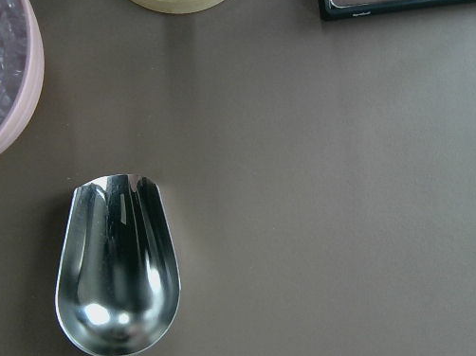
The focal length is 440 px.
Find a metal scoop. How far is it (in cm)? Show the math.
Pixel: (118, 285)
Endpoints: (57, 286), (177, 305)
Apparent span = sqrt((177 - 57)^2 + (305 - 286)^2) = 121 px
Real span ≈ 9.7 cm
Depth = focal length * real span / apparent span = 440 * 9.7 / 121 = 35.3 cm
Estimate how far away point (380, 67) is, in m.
0.398
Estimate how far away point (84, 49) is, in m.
0.390
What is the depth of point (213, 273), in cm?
38.8
